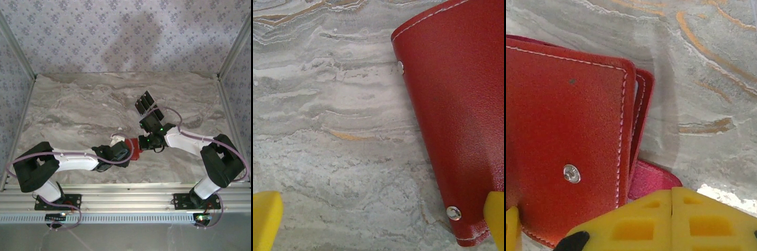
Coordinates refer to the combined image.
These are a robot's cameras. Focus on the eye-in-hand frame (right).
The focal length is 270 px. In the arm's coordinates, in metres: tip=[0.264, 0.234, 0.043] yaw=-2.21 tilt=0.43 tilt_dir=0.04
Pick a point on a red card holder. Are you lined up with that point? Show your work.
Red card holder: at (558, 149)
Where the gripper would land: (689, 172)
Gap right in the image ≈ -0.049 m
Gap up in the image ≈ 0.014 m
Image right, in the arm's axes = (cos(yaw), sin(yaw)) = (cos(-2.21), sin(-2.21)) = (-0.597, -0.803)
Image up, in the arm's axes = (-sin(yaw), cos(yaw)) = (0.803, -0.597)
Move = gap right × image right + gap up × image up = -0.049 × (-0.597, -0.803) + 0.014 × (0.803, -0.597) = (0.040, 0.031) m
Goal = tip + move = (0.264, 0.234) + (0.040, 0.031) = (0.304, 0.265) m
Distance to move = √(0.040² + 0.031²) = 0.051 m
Lined up (within 0.02 m)? 0.051 ≥ 0.02, so no
